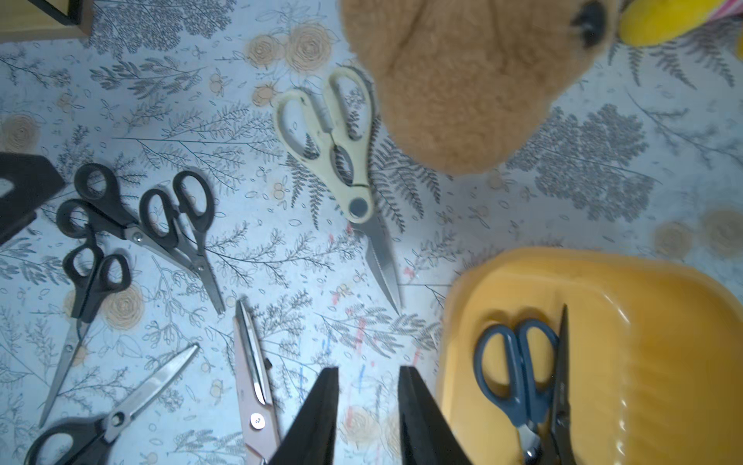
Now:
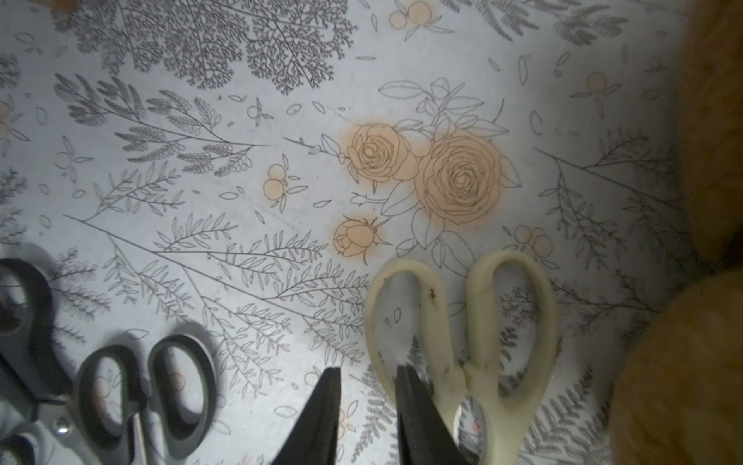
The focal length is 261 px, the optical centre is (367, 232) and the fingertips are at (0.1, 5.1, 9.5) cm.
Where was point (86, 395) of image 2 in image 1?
[146, 221]
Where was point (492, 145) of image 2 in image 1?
[319, 26]
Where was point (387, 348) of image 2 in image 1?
[294, 142]
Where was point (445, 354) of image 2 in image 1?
[316, 125]
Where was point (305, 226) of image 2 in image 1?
[236, 99]
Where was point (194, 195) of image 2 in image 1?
[176, 104]
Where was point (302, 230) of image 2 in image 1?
[235, 101]
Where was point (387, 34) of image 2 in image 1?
out of view
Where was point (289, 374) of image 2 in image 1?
[248, 175]
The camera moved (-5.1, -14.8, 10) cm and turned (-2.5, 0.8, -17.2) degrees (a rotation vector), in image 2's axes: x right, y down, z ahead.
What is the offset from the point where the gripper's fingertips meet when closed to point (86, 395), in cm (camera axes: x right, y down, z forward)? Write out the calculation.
Match in image 1: (146, 221)
Lens distortion: small
Corrected for the turn = (146, 221) rotated by (2.5, -0.8, 17.2) degrees = (153, 143)
Parallax in y = 143 - 395 = -252 px
Pixels from centre = 143 - 232 = -89 px
Depth = (focal length * move down - pixels from centre * move ahead) / parallax = (261 * (-14.8) - (-89) * 10) / (-252) = (-3862.8 - (-890)) / (-252) = -2972.8 / (-252) = 11.8 cm
Right of the camera ~ -12.8 cm
Down from the camera ~ 6.9 cm
From the fingertips = (right, down, depth) - fingertips = (-12.8, 6.9, 11.8) - (0.1, 5.1, 9.5) = (-12.9, 1.8, 2.3) cm
Between the fingers? no
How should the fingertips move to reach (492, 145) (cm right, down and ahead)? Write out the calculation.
Match in image 1: (319, 26)
Lens distortion: small, but non-square pixels can throw off triangulation
Estimated depth ~ 12.4 cm
Right of the camera ~ 5.9 cm
Down from the camera ~ -3.8 cm
From the fingertips = (right, down, depth) - fingertips = (5.9, -3.8, 12.4) - (0.1, 5.1, 9.5) = (5.8, -8.9, 2.9) cm
Between the fingers? no
